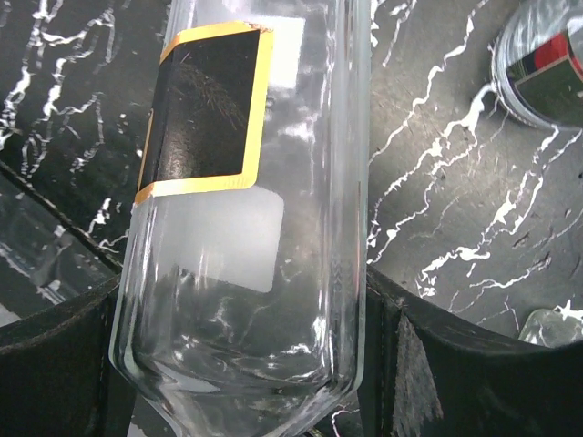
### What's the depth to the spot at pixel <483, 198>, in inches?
11.4

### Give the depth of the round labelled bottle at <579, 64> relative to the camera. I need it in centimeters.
17.0

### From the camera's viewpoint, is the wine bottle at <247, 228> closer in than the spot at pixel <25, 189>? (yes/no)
Yes

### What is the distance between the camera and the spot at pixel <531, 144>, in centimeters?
27.8

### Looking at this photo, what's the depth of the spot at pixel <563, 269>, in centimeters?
28.8

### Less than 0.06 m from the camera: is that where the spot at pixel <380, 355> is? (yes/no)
No

